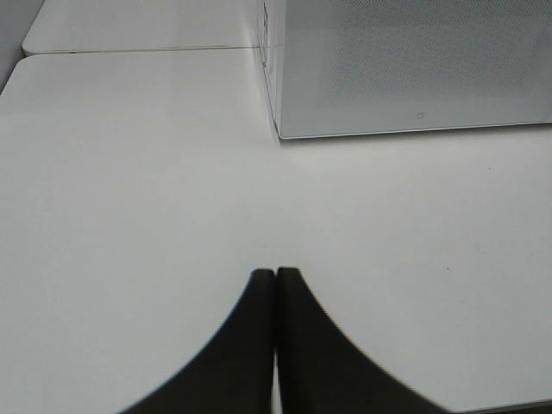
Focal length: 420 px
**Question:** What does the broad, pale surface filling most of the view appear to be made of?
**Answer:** It appears to be made of a smooth, hard material, such as laminate or painted board.

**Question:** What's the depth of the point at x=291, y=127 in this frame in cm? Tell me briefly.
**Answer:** Maybe 50.2 cm.

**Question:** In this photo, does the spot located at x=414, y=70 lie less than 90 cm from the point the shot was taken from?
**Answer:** Yes.

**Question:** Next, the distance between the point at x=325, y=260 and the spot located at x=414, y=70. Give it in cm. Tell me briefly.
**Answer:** Looks like 22.7 cm.

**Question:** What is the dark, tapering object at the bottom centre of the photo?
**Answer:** It appears to be the pair of fingers of the gripper that carries the camera.

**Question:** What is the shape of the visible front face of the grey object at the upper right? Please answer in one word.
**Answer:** Rectangular

